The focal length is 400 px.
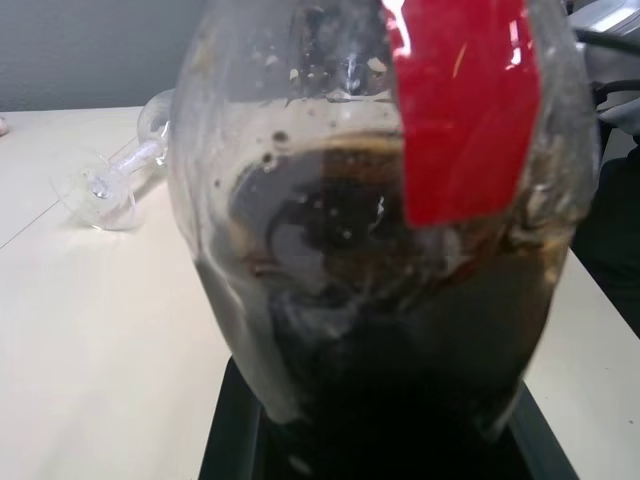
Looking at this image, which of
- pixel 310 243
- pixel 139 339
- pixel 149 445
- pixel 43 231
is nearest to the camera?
pixel 310 243

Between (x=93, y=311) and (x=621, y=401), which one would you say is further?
(x=93, y=311)

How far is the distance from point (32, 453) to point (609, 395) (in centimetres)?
27.3

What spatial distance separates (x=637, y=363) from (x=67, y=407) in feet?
0.98

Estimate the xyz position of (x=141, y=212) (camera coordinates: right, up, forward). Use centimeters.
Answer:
(-15.9, 2.6, 35.2)

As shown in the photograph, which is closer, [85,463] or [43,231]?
[85,463]

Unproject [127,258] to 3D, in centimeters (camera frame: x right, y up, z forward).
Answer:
(-14.6, -1.3, 30.0)

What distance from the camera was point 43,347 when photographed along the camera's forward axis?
23.0 cm

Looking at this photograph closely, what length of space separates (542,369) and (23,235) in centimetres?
40.3

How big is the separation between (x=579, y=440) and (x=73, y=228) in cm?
38.3

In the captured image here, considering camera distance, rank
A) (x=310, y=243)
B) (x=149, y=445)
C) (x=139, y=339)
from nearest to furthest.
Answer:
1. (x=310, y=243)
2. (x=149, y=445)
3. (x=139, y=339)

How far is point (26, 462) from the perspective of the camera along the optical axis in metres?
0.17

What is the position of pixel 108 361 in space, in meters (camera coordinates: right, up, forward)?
(-0.117, -0.067, 0.218)

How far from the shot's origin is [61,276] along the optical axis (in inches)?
11.34

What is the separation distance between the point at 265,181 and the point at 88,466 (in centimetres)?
14.7

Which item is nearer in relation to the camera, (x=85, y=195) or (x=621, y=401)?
(x=621, y=401)

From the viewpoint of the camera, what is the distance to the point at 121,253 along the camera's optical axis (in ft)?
1.00

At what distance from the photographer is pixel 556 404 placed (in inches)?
7.44

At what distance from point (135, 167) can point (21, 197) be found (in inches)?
4.60

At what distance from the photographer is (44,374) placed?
0.21 metres

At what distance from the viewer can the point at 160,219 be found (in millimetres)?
341

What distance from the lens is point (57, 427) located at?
18.7 centimetres

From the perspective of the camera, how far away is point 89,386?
20.5 cm
